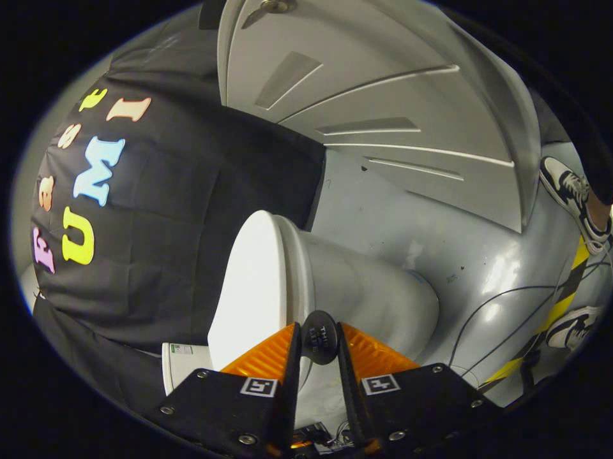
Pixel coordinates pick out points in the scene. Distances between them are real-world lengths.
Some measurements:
est. distance pixel (216, 212) to pixel (152, 176) - 395 mm
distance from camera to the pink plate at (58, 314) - Pink plate not visible
pixel (322, 167) depth from viewpoint - 1135 mm
white panelled door position in the image - (391, 108)
pixel of the grey floor - (479, 255)
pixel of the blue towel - Not visible
